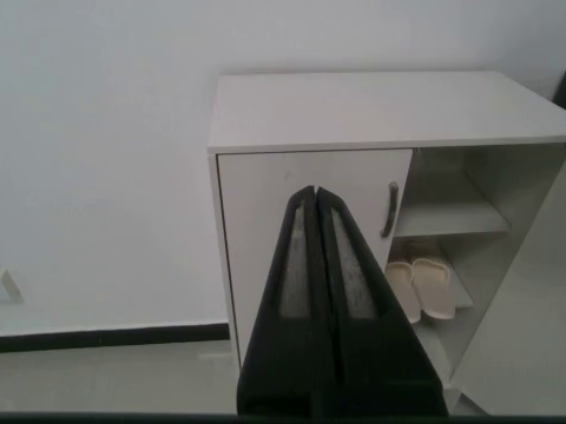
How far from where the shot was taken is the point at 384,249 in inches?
23.55

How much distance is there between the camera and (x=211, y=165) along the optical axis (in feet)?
1.539

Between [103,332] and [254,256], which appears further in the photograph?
[103,332]

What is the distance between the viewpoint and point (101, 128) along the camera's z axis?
750 mm

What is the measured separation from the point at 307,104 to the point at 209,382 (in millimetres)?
830

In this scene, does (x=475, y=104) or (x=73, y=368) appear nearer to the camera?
(x=475, y=104)

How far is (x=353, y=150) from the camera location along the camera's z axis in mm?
492

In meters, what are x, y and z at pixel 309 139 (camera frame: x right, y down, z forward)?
(0.033, -0.091, 0.485)

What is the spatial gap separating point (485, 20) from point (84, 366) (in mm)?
1278

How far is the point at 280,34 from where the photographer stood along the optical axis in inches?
26.87

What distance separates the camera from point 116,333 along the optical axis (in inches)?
43.01

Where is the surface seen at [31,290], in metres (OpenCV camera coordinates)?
(-0.642, 0.200, 0.983)

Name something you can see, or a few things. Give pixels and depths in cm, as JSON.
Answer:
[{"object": "white cabinet", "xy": [381, 106], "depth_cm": 58.4}]

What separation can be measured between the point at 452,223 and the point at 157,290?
0.738 meters

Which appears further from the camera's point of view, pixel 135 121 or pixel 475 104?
pixel 135 121

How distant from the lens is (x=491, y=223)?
0.719m

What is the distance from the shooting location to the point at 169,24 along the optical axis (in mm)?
657

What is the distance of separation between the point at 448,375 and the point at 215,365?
2.030 ft
